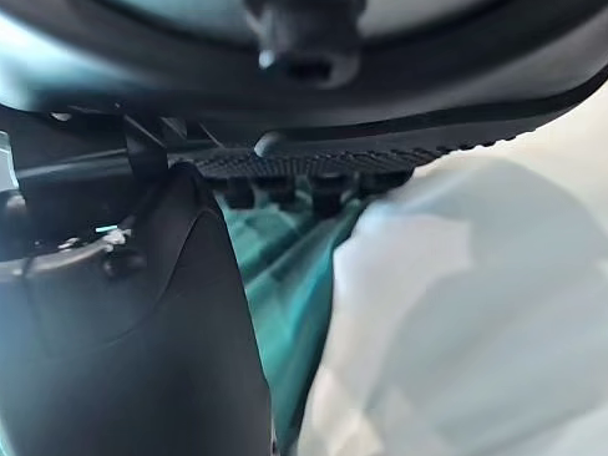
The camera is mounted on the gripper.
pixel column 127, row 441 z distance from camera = 5.2 centimeters.
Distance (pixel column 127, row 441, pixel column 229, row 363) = 2.0 centimeters.
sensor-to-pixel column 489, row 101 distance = 6.4 centimeters.
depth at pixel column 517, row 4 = 5.1 centimeters.
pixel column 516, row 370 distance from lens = 9.4 centimeters.
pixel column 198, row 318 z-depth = 5.9 centimeters.
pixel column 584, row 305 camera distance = 9.9 centimeters.
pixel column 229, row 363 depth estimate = 6.6 centimeters.
